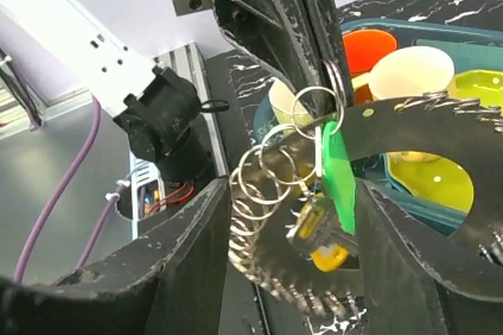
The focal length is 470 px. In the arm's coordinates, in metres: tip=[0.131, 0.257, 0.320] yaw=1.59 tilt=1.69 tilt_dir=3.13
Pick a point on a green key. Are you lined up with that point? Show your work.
Green key: pixel (338, 181)
Where the gripper would land, going straight down: (324, 264)
Offset right in the picture ≈ 0.014 m
Offset up in the picture ≈ 0.009 m
Picture right, in the arm's axes = (cos(yaw), sin(yaw)) = (cos(1.59), sin(1.59)) = (-0.019, 1.000)
Picture up, in the arm's axes = (-sin(yaw), cos(yaw)) = (-1.000, -0.019)
Move = offset right × picture right + offset up × picture up = 0.014 × (-0.019, 1.000) + 0.009 × (-1.000, -0.019) = (-0.009, 0.014) m
Target = tip + move = (0.131, 0.257) + (-0.009, 0.014) = (0.122, 0.271) m
Length of the move = √((-0.009)² + 0.014²) = 0.017 m
Lined up (within 0.02 m)? 0.017 < 0.02, so yes
